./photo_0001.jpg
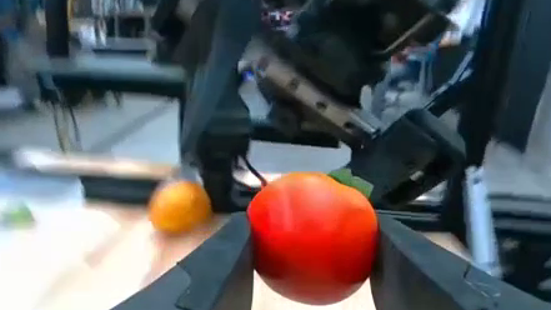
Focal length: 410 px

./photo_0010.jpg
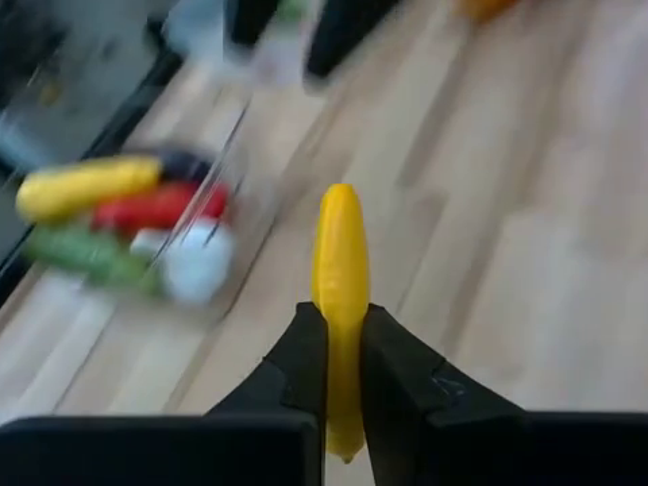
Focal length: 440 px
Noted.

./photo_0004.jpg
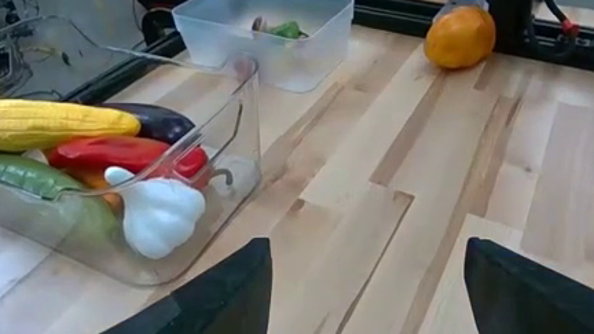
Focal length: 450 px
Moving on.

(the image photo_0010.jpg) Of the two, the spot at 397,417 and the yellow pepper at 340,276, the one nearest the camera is the spot at 397,417.
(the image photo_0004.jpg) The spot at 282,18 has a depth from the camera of 599 mm.
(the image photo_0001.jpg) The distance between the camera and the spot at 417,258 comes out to 78 mm.
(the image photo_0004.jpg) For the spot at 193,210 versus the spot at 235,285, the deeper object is the spot at 193,210.
